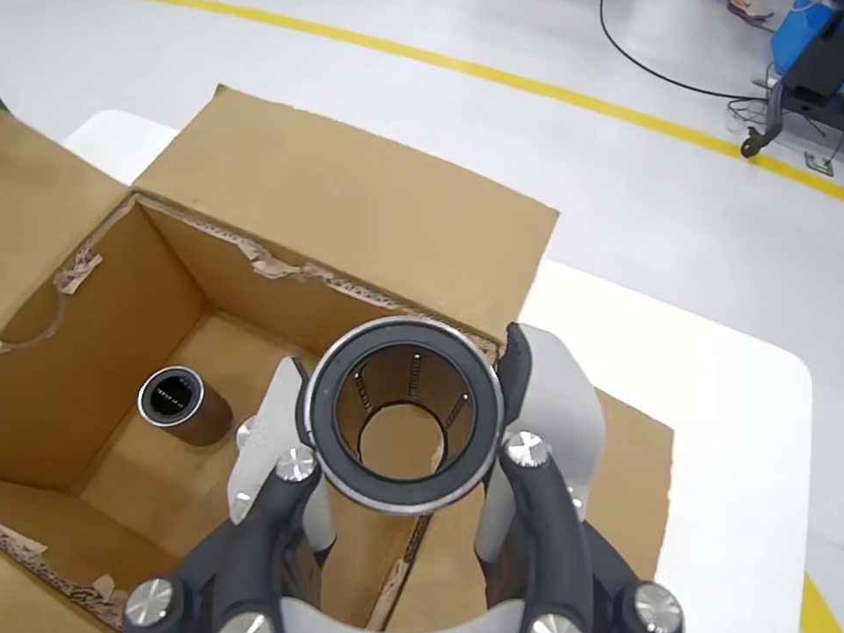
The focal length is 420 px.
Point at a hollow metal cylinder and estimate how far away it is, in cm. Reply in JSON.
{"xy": [177, 400], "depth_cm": 34.8}
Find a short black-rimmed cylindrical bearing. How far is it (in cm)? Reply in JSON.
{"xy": [397, 359], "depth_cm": 11.4}
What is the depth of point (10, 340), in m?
0.258
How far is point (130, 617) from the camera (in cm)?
6.4
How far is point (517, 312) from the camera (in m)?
0.267
